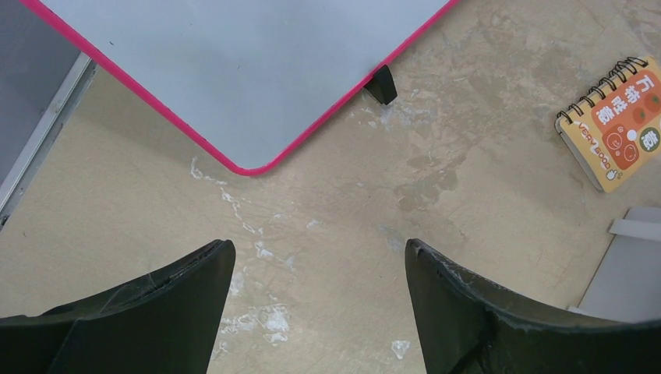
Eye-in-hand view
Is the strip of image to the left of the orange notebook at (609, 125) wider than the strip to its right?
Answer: Yes.
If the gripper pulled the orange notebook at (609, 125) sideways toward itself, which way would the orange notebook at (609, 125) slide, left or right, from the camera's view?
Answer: Left.
